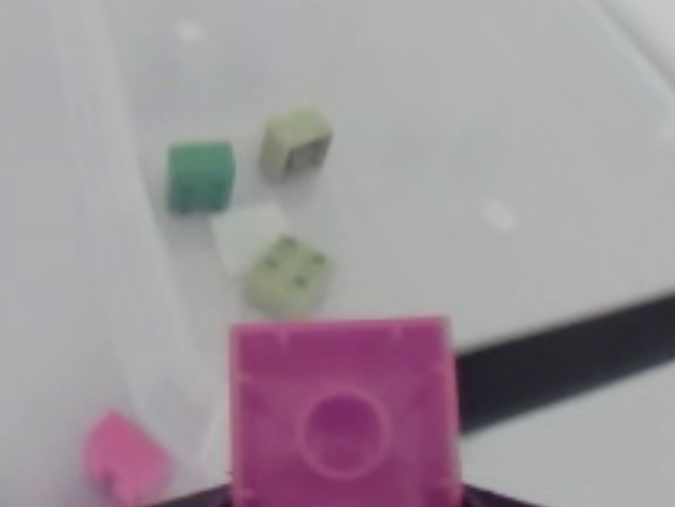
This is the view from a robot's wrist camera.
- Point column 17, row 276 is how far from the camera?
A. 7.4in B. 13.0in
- B
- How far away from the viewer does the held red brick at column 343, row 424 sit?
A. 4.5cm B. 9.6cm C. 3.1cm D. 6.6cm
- B
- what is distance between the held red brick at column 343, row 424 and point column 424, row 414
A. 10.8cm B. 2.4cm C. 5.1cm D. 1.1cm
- D
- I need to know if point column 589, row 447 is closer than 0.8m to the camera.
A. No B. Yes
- B
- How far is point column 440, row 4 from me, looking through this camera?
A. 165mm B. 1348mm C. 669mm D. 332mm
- D
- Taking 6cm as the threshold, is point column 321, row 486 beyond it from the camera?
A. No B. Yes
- B
